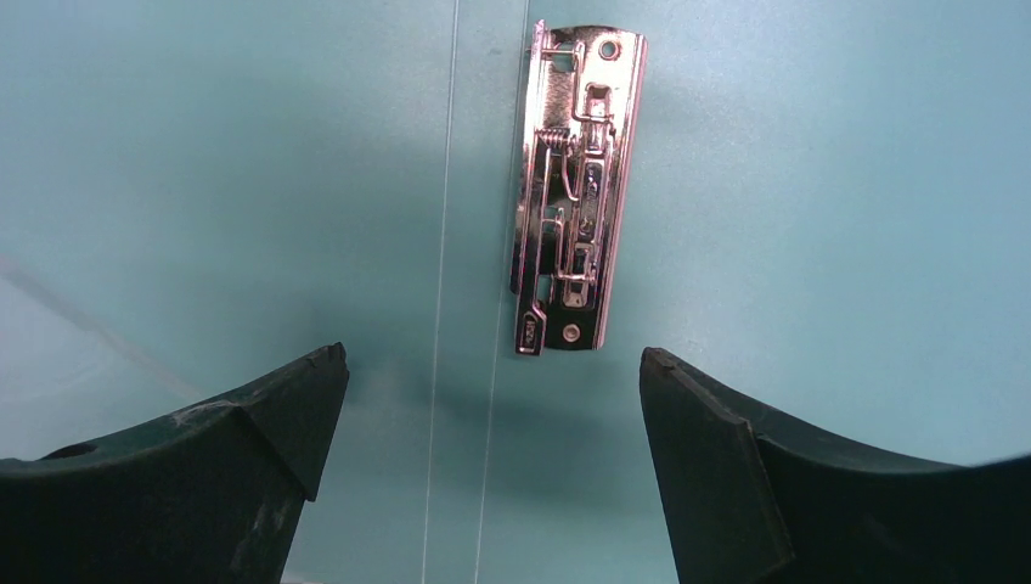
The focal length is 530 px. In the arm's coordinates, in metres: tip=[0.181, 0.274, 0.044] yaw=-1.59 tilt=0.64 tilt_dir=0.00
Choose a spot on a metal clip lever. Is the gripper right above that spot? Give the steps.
Metal clip lever: pixel (585, 57)
Where the gripper would land: (492, 331)
Offset right in the image ~ 0.027 m
Offset up in the image ~ 0.084 m
Image right, in the arm's axes = (cos(yaw), sin(yaw)) = (cos(-1.59), sin(-1.59)) = (-0.019, -1.000)
Image up, in the arm's axes = (-sin(yaw), cos(yaw)) = (1.000, -0.019)
Move = offset right * image right + offset up * image up = 0.027 * (-0.019, -1.000) + 0.084 * (1.000, -0.019) = (0.083, -0.029) m
Target = tip + move = (0.181, 0.274) + (0.083, -0.029) = (0.264, 0.245) m
Length of the move = sqrt(0.083**2 + (-0.029)**2) = 0.088 m
Lined up (within 0.02 m)? 0.088 >= 0.02, so no
